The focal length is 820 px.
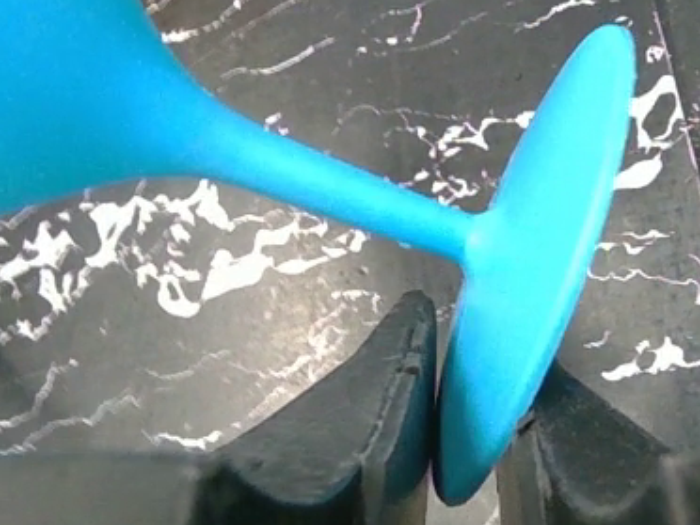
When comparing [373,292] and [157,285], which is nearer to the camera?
[373,292]

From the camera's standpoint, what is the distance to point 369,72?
1.081ft

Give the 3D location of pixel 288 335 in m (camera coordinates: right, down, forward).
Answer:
(-0.022, 0.027, 0.314)

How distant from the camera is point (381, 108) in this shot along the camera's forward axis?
322 millimetres

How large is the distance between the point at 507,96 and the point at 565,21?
0.037 metres

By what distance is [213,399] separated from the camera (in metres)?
0.321

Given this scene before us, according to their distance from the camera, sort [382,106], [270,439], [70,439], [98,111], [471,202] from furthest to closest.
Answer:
[70,439]
[382,106]
[471,202]
[98,111]
[270,439]

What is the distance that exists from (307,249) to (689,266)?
14.3cm

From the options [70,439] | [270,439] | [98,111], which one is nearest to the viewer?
[270,439]

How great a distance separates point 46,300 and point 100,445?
72mm

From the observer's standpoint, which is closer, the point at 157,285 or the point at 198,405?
the point at 198,405

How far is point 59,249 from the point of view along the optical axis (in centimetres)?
37.6

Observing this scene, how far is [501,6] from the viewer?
1.020ft

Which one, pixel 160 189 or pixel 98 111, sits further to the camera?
pixel 160 189

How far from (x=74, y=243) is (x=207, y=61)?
0.098 metres

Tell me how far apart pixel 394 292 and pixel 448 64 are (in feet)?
0.303

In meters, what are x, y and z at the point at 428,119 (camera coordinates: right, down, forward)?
(0.031, -0.055, 0.312)

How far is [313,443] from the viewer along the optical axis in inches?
3.30

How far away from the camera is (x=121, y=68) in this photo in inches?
4.50

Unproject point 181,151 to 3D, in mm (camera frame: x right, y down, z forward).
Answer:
(-24, -16, 122)

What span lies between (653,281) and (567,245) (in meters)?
0.181

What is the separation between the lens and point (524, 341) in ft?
0.318

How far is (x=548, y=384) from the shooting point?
10.2 centimetres
